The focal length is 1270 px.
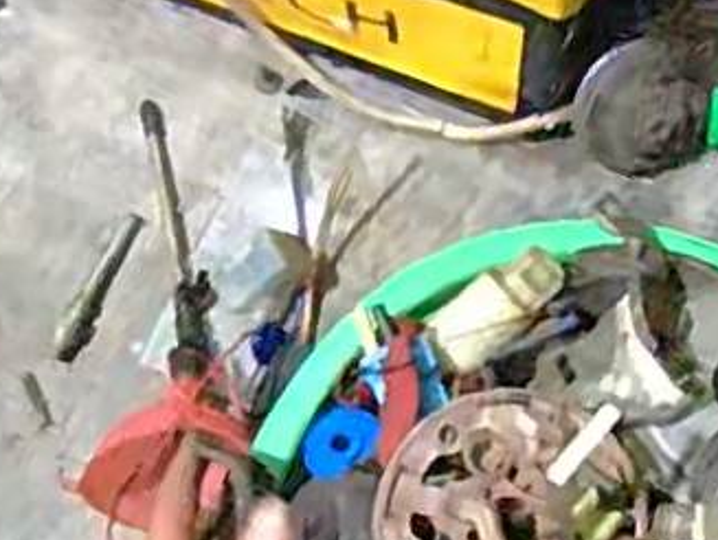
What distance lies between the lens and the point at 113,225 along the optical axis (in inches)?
25.90

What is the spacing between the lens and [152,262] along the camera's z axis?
0.65 metres

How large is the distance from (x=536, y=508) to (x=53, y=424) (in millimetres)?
290

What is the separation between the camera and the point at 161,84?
0.69 meters

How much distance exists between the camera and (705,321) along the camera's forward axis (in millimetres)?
478

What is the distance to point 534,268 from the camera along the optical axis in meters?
0.49

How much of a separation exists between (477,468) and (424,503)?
0.072 ft

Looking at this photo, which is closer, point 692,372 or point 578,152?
point 692,372

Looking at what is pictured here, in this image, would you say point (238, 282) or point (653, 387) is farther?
point (238, 282)

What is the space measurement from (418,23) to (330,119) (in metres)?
0.08

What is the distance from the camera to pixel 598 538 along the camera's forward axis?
0.41m

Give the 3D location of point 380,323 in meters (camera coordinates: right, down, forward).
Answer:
(0.009, 0.021, 0.493)

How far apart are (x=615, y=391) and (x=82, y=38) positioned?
0.38 m

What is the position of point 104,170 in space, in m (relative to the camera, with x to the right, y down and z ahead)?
(-0.132, -0.052, 0.667)

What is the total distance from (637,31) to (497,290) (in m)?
0.17

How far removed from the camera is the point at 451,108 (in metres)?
0.66

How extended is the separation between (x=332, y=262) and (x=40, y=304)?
14.7 cm

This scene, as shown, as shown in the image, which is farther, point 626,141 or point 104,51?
point 104,51

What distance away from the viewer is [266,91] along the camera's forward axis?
0.69 meters

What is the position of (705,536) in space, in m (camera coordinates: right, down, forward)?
(0.109, 0.084, 0.390)

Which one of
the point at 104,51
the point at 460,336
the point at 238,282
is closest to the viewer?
the point at 460,336

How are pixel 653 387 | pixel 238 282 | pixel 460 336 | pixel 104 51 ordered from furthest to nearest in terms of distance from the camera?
pixel 104 51 → pixel 238 282 → pixel 460 336 → pixel 653 387

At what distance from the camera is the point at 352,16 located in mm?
633
